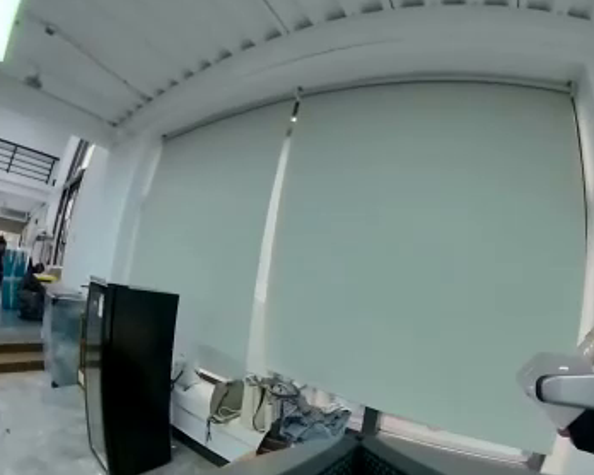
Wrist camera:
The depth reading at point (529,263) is 87.0 cm.
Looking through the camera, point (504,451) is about 73.8 cm away.
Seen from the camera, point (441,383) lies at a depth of 92.2 cm.
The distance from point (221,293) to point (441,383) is 152.8 cm.
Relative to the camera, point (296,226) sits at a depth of 163.4 cm.
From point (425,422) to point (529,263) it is 92.2 cm.
